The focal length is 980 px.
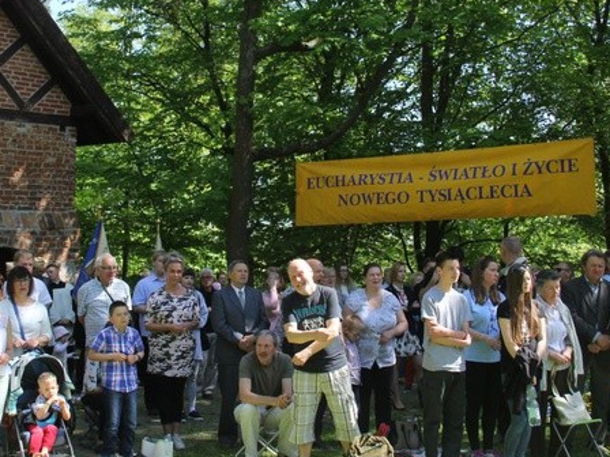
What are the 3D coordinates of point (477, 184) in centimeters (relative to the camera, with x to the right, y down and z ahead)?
(229, -59, 1313)

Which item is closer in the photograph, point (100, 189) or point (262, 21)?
point (262, 21)

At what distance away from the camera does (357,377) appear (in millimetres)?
9471

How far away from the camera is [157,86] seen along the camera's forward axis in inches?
849

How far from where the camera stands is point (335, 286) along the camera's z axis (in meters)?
12.2

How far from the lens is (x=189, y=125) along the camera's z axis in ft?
72.6

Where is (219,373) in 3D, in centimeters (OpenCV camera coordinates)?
(-86, 146, 990)

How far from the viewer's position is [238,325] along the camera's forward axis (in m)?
9.65

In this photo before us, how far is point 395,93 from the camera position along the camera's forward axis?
21.1 metres

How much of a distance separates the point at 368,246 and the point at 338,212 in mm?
8919

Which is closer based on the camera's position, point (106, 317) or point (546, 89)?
point (106, 317)

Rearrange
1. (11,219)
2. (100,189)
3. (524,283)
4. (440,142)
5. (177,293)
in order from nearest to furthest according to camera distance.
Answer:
(524,283), (177,293), (11,219), (440,142), (100,189)

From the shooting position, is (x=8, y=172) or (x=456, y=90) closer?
(x=8, y=172)

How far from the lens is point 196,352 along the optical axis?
1075 centimetres

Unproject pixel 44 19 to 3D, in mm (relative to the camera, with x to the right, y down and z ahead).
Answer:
(-3875, -3106, 14313)

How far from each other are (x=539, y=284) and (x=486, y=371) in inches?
41.4

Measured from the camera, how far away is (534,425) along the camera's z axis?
7.95 meters

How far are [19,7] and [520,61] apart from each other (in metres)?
10.6

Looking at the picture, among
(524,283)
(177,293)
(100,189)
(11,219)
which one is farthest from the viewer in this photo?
(100,189)

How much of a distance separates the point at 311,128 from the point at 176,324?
403 inches

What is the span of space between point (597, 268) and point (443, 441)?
246 centimetres

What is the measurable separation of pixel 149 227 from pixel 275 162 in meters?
3.72

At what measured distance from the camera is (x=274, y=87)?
65.8ft
